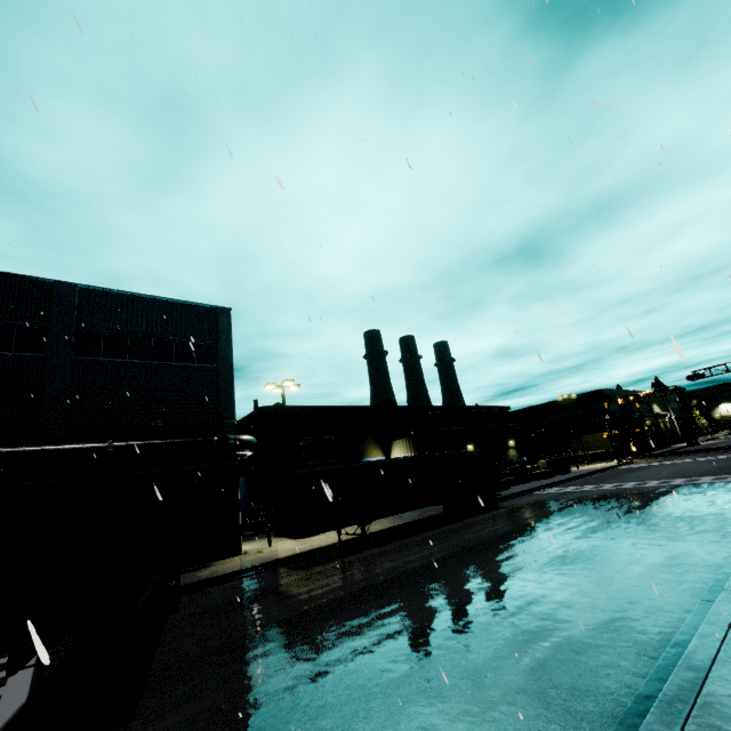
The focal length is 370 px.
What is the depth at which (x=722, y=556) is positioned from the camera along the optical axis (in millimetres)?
9320

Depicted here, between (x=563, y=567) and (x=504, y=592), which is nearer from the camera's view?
(x=504, y=592)

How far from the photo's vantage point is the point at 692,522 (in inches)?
516

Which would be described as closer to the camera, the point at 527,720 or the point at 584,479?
the point at 527,720

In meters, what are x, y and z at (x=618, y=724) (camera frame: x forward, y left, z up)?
(4.30, -2.97, -4.22)

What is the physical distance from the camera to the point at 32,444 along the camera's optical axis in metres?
16.4

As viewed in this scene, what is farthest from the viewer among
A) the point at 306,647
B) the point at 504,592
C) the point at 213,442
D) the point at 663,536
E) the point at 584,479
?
the point at 584,479

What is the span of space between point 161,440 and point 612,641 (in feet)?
62.1

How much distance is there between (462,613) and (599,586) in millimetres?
3380

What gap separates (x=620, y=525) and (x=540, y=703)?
476 inches

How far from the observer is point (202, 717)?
586 centimetres

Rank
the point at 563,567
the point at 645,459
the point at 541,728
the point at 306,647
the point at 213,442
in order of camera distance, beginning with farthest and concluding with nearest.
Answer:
1. the point at 645,459
2. the point at 213,442
3. the point at 563,567
4. the point at 306,647
5. the point at 541,728

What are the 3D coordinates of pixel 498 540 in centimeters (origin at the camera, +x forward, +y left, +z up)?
(1498, -546, -719)

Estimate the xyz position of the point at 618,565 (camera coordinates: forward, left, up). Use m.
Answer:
(9.84, -6.81, -5.40)

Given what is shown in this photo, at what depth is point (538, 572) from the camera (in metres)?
10.3

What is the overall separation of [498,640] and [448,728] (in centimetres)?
256

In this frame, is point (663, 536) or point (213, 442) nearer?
point (663, 536)

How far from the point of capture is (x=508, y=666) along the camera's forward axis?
5.96 m

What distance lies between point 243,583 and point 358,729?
37.0 feet

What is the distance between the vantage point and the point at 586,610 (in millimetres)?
7520

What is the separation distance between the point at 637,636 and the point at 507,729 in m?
3.30

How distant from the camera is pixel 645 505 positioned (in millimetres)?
17562

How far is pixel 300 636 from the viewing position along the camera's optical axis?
845 cm
